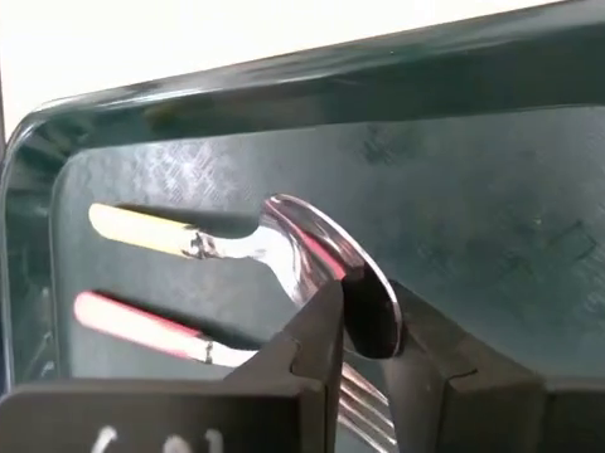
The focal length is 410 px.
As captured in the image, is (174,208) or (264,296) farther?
(174,208)

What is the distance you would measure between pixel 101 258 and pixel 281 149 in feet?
0.43

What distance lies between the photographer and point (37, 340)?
0.851 ft

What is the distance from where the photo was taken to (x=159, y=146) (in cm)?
20.1

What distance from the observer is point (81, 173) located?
0.24m

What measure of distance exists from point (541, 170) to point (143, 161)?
0.576 feet

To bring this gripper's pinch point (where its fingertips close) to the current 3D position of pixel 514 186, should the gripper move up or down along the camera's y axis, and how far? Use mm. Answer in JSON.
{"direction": "up", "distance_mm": 31}

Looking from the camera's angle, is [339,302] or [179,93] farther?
[179,93]

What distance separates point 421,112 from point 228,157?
85mm

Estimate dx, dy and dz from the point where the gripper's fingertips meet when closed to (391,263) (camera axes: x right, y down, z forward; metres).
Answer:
(0.017, -0.006, 0.037)

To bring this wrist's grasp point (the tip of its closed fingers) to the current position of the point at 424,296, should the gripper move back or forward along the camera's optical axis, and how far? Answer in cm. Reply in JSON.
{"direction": "forward", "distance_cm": 3.1}

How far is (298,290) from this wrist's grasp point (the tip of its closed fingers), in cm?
2.8

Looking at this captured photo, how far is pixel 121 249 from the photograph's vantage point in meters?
0.22

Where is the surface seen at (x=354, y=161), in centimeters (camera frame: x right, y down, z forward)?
(1.9, -2.4, 15.0)

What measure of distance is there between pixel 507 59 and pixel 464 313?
7.8 cm

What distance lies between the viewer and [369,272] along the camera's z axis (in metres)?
0.10

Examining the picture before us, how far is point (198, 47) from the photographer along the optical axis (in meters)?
0.18

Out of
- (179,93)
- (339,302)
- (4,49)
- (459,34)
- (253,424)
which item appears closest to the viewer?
(253,424)

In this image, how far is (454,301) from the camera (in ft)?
0.44

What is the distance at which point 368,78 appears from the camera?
0.425 feet

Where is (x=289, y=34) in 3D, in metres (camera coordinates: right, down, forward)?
(-0.005, -0.075, 0.161)

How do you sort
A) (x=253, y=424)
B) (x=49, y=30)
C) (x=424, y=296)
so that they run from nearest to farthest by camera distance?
(x=253, y=424) < (x=424, y=296) < (x=49, y=30)

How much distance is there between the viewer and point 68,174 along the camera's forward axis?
0.24 metres

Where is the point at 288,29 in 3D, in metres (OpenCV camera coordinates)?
(-0.006, -0.077, 0.161)

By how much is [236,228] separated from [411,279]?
0.08 meters

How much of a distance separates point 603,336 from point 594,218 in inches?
1.35

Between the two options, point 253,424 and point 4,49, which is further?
point 4,49
